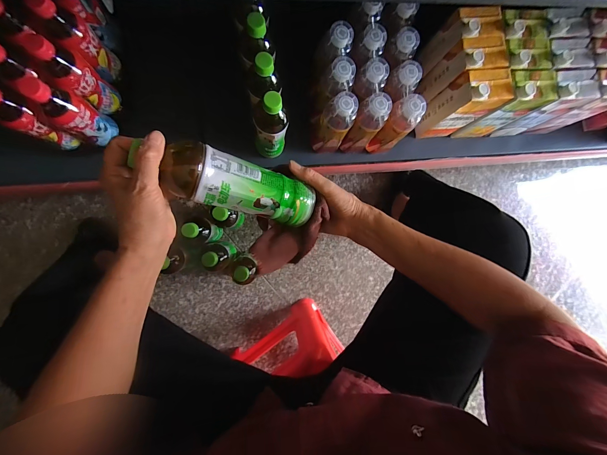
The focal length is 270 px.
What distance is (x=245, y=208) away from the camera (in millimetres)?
323

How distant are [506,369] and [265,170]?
316 millimetres

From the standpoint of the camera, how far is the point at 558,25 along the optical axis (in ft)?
1.865

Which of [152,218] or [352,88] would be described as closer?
[152,218]

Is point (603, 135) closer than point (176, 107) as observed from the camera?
No

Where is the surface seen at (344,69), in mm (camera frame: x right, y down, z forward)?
(76, -297, 501)

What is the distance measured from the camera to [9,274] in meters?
0.739

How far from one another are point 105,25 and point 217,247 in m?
0.515

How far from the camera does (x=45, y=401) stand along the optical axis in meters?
0.232

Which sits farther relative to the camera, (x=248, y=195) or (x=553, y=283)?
(x=553, y=283)

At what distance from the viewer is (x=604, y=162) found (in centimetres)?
104.7

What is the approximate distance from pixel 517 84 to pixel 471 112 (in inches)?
3.49

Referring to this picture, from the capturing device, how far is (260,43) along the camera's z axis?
497 mm

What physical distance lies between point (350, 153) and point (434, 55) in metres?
0.288

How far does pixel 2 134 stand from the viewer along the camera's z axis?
709mm

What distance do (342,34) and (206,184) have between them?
1.419 ft

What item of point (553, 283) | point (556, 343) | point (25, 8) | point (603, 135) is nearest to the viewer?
point (556, 343)

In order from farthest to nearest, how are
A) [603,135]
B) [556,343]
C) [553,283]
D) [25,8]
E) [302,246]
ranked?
[553,283]
[603,135]
[25,8]
[302,246]
[556,343]

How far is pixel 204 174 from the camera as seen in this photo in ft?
0.905

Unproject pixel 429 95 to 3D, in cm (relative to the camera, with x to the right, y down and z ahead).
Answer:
(30.7, -32.1, 64.8)

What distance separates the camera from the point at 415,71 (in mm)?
525

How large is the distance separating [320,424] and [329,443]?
19mm

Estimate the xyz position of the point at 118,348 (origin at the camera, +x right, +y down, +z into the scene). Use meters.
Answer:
(-0.188, 0.123, 0.271)
